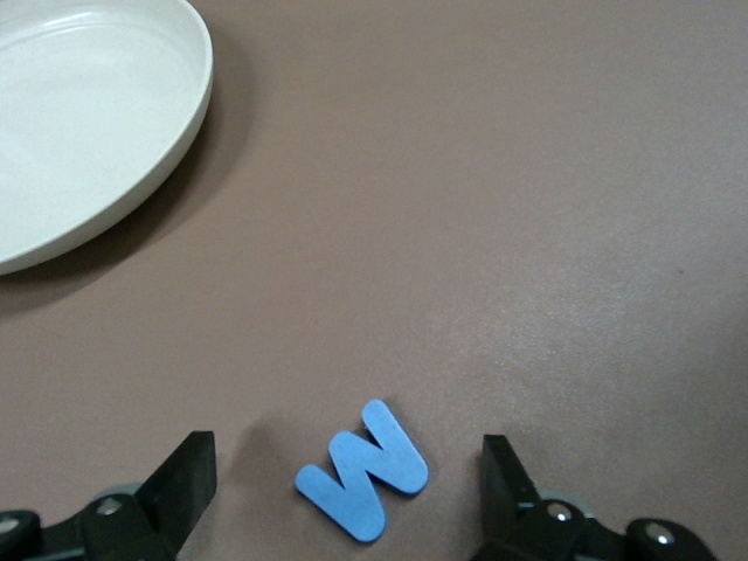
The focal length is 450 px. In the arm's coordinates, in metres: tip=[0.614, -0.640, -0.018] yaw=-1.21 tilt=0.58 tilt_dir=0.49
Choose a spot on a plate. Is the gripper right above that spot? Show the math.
Plate: at (108, 78)
Going straight down, the gripper lands at: (349, 456)
Error right in the picture ≈ -0.137 m
Error up in the picture ≈ 0.201 m
Picture right, in the arm's axes = (cos(yaw), sin(yaw)) = (cos(-1.21), sin(-1.21)) = (0.353, -0.936)
Picture up, in the arm's axes = (-sin(yaw), cos(yaw)) = (0.936, 0.353)
Move = error right × picture right + error up × picture up = -0.137 × (0.353, -0.936) + 0.201 × (0.936, 0.353) = (0.140, 0.199) m
Target = tip + move = (0.614, -0.640) + (0.140, 0.199) = (0.754, -0.441) m
Distance to move = √(0.140² + 0.199²) = 0.243 m
Lined up (within 0.02 m)? 0.243 ≥ 0.02, so no
